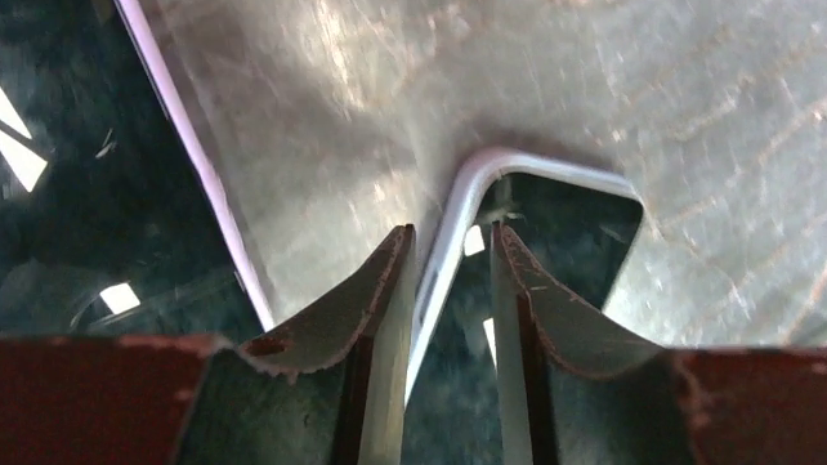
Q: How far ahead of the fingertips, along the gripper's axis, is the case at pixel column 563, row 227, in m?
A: 0.032 m
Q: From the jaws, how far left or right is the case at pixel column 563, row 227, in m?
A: 0.039 m to the right
